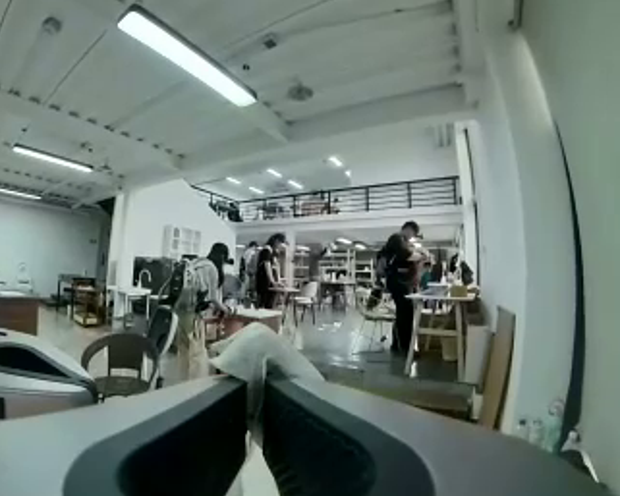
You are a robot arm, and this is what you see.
What's the camera depth reading for pixel x=489, y=394?
Options: 6.1 feet | 3.2 feet
6.1 feet

camera to pixel x=51, y=39 distance pls
Options: 4.7 feet | 9.4 feet | 19.1 feet | 38.8 feet
4.7 feet

How far off is pixel x=33, y=27 from pixel x=499, y=251?
Options: 5.5 feet | 3.6 feet | 8.4 feet | 12.9 feet
12.9 feet

Depth of pixel x=33, y=27 from the viewer?
Options: 1.9 feet | 0.9 feet | 4.1 feet
4.1 feet

which one is more distant pixel x=205, y=139 or pixel x=499, y=251
Options: pixel x=499, y=251 | pixel x=205, y=139
pixel x=205, y=139

Please compare pixel x=313, y=145 and pixel x=439, y=199 and say which is nearer to the camera.
Options: pixel x=439, y=199 | pixel x=313, y=145
pixel x=313, y=145

